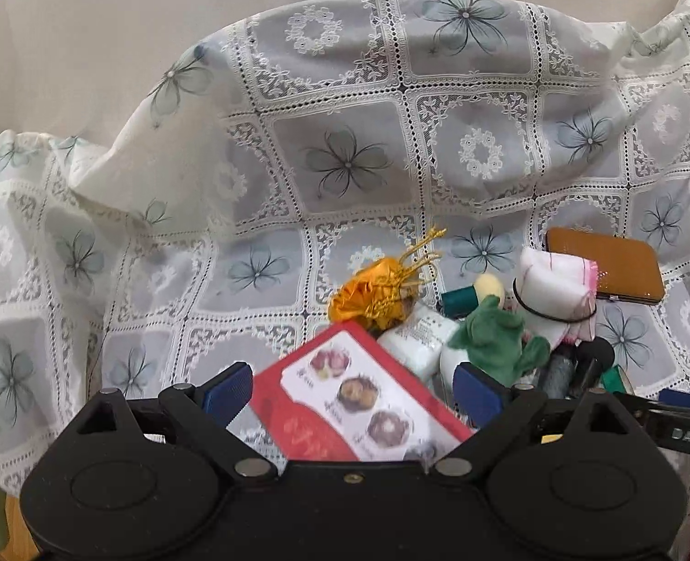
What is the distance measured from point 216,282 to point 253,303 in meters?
0.06

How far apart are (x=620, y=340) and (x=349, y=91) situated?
0.33 meters

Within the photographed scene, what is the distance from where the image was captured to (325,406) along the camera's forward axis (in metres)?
0.19

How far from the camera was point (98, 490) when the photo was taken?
0.134 feet

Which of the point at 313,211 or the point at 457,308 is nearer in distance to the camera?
the point at 457,308

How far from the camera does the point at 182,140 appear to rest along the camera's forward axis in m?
0.26

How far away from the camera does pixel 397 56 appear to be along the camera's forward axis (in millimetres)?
219

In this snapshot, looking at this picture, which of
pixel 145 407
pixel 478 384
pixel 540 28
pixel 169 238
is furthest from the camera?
pixel 169 238

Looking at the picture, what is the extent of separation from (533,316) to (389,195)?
16.4 cm

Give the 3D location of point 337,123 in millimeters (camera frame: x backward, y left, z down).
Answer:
(-250, 6, -124)

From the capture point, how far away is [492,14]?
0.19 metres

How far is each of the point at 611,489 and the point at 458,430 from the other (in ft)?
0.47

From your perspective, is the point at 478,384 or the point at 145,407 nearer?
the point at 145,407

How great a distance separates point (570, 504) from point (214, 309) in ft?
1.07

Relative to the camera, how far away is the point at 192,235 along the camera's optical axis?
0.37 meters

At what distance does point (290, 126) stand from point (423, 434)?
9.48 inches

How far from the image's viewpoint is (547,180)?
0.28 m

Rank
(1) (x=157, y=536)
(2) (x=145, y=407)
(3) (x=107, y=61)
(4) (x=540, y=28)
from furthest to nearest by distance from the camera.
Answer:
(3) (x=107, y=61)
(4) (x=540, y=28)
(2) (x=145, y=407)
(1) (x=157, y=536)

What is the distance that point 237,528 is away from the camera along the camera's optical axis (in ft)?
0.14

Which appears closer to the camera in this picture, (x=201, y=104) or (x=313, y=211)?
(x=201, y=104)

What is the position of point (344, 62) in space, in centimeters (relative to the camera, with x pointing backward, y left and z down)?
(-22.4, 0.1, -16.7)

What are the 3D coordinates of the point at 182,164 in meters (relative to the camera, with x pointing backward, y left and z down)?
(-0.278, 0.150, -0.107)

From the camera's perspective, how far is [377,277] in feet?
0.79
